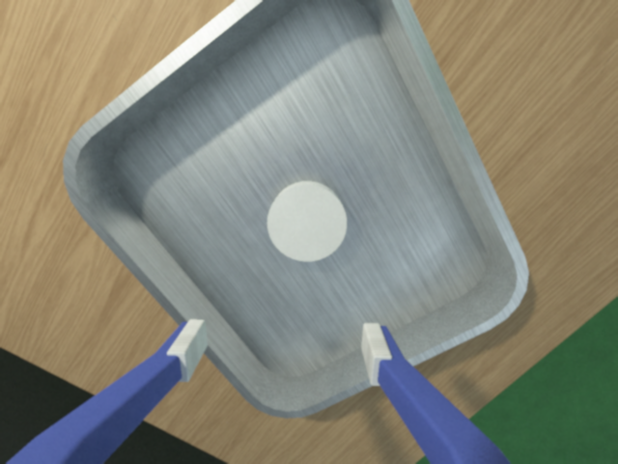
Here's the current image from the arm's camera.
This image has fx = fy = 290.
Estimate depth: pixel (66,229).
roughly 238 mm
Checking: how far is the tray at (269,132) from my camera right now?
roughly 211 mm
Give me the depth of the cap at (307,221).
roughly 211 mm
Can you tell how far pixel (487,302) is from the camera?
roughly 226 mm
